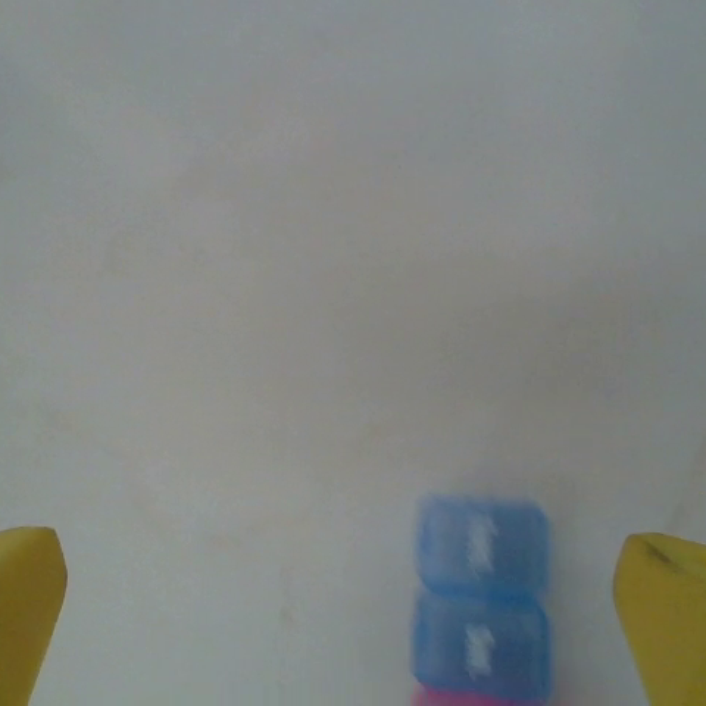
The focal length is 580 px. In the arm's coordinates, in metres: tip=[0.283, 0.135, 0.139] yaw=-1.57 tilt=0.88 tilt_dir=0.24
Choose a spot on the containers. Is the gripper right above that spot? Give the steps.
Containers: pixel (481, 603)
Where the gripper would land: (427, 572)
Error right in the image ≈ 0.017 m
Error up in the image ≈ -0.009 m
Image right, in the arm's axes = (cos(yaw), sin(yaw)) = (cos(-1.57), sin(-1.57)) = (0.001, -1.000)
Image up, in the arm's axes = (-sin(yaw), cos(yaw)) = (1.000, 0.001)
Move = error right × image right + error up × image up = 0.017 × (0.001, -1.000) + (-0.009) × (1.000, 0.001) = (-0.009, -0.017) m
New position = tip + move = (0.283, 0.135) + (-0.009, -0.017) = (0.274, 0.118) m
Length of the move = √((-0.009)² + (-0.017)²) = 0.019 m
Lined up (within 0.02 m)? 0.019 < 0.02, so yes
